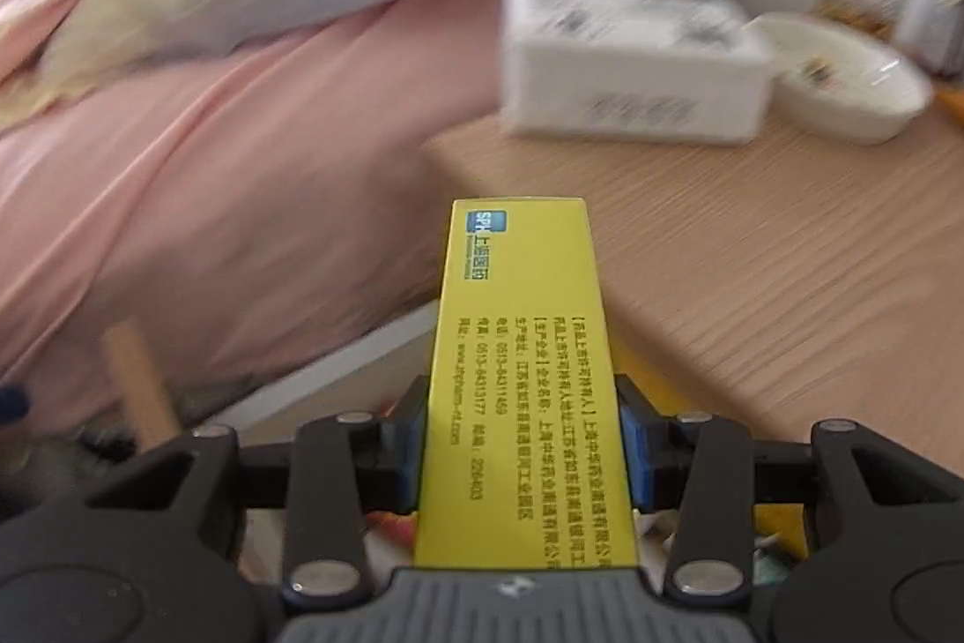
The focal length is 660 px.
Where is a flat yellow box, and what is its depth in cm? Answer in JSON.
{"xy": [521, 355], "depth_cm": 12.0}
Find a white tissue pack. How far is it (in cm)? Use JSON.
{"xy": [632, 75], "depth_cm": 30.3}
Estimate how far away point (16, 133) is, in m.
0.333
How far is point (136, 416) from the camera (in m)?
0.220
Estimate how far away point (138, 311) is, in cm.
33.1
